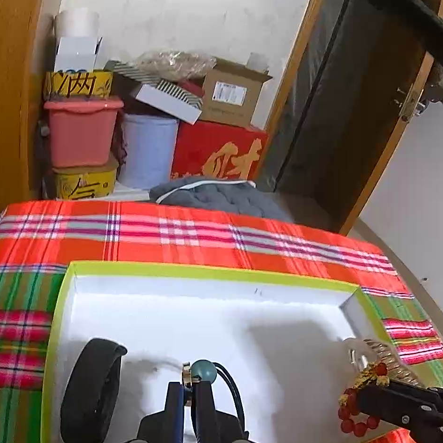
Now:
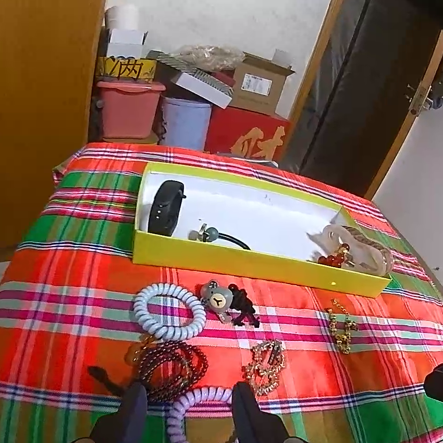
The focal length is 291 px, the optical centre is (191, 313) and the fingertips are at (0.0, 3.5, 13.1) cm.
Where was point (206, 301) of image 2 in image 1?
out of view
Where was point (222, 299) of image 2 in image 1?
out of view
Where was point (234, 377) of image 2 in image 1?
out of view
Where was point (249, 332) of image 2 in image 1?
out of view
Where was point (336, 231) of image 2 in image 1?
[357, 349]
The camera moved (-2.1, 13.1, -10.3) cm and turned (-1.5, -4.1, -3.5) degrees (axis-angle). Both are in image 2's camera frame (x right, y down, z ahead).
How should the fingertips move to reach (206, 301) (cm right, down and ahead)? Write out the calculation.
Match in image 1: out of view, so can't triangulate
Depth ≈ 22.0 cm
Right of the camera = (x - centre x) × depth / focal length = (206 - 191) × 22.0 / 291 = 1.1 cm
Down from the camera = (y - centre y) × depth / focal length = (301 - 313) × 22.0 / 291 = -0.9 cm
From the fingertips = (right, down, depth) - fingertips = (1.1, -0.9, 22.0) - (0.0, 3.5, 13.1) = (1.1, -4.4, 8.9) cm
Would the fingertips close on that exact spot? no
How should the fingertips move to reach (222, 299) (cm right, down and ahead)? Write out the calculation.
Match in image 1: out of view, so can't triangulate
Depth ≈ 21.3 cm
Right of the camera = (x - centre x) × depth / focal length = (222 - 191) × 21.3 / 291 = 2.3 cm
Down from the camera = (y - centre y) × depth / focal length = (299 - 313) × 21.3 / 291 = -1.0 cm
From the fingertips = (right, down, depth) - fingertips = (2.3, -1.0, 21.3) - (0.0, 3.5, 13.1) = (2.3, -4.5, 8.2) cm
Would the fingertips close on that exact spot? no
